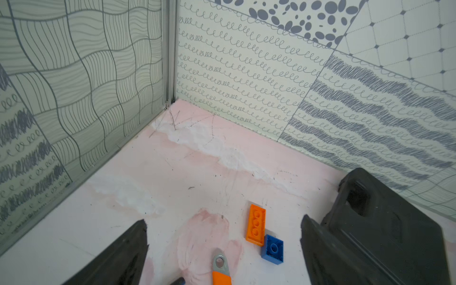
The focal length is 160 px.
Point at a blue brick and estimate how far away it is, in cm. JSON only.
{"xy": [273, 247], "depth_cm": 27.8}
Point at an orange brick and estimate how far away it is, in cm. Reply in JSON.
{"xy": [257, 215], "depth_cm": 31.7}
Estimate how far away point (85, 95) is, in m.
0.278
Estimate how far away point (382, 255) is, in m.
0.265
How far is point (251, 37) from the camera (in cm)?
38.9
